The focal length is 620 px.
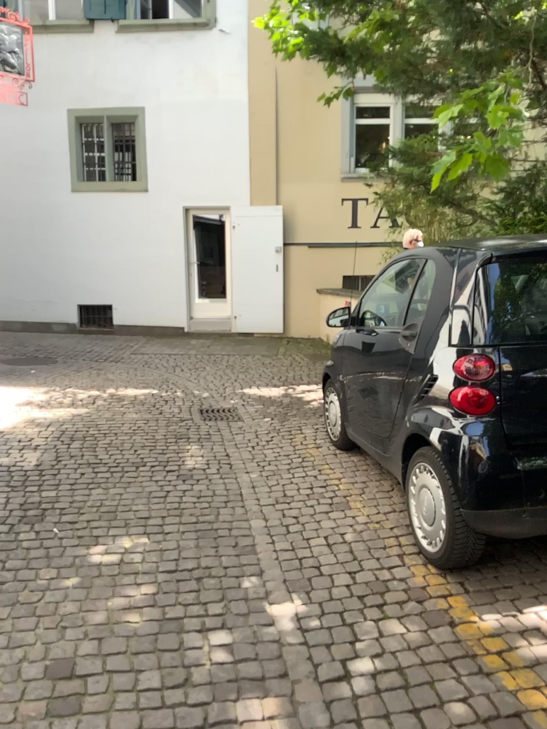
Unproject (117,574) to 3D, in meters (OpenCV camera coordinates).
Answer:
(-0.72, 0.97, 2.86)

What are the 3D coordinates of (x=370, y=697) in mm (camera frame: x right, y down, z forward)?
(327, 1120, 2080)

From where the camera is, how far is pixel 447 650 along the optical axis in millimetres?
2304

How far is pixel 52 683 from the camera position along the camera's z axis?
2.13 meters

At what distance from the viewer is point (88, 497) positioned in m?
3.75

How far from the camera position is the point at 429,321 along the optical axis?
3128 mm

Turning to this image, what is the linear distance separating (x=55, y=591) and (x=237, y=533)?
1.00 m

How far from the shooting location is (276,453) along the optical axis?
4642 millimetres

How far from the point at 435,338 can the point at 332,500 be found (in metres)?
1.27

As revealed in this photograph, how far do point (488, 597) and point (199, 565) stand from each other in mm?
1319

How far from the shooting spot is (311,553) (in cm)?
311

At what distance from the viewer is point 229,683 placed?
2.16 metres

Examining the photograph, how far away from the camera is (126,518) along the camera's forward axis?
3481 millimetres

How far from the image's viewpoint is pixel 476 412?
2648 millimetres

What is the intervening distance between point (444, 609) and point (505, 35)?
144 inches

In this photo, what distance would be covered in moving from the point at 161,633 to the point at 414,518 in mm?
1346

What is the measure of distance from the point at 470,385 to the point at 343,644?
1.20m

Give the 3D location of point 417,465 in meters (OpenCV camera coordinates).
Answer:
(0.73, 0.51, 3.11)
